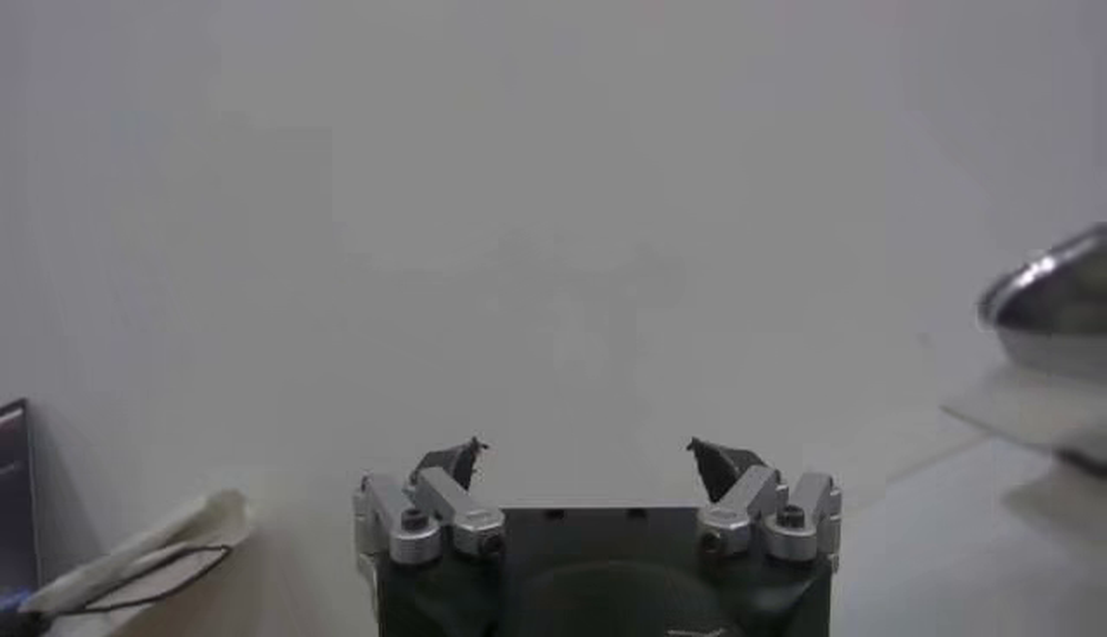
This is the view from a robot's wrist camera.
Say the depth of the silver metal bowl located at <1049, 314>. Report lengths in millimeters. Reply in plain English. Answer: Approximately 348 mm.
